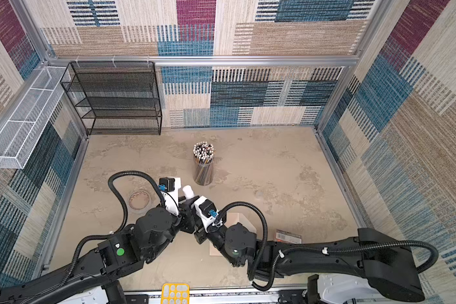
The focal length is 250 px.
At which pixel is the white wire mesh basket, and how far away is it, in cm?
(11, 148), 71.3 cm
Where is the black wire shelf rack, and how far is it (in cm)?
(110, 98), 111.5 cm
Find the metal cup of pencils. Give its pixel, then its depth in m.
(203, 151), 0.892 m
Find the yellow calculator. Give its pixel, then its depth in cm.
(174, 301), 74.8 cm
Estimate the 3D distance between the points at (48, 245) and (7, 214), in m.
0.242
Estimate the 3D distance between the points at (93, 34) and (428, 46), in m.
1.040
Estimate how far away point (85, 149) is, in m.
1.168
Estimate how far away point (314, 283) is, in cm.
66.2
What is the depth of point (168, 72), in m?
1.030
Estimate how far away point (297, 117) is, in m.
1.225
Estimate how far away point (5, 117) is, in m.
0.725
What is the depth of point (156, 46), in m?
0.932
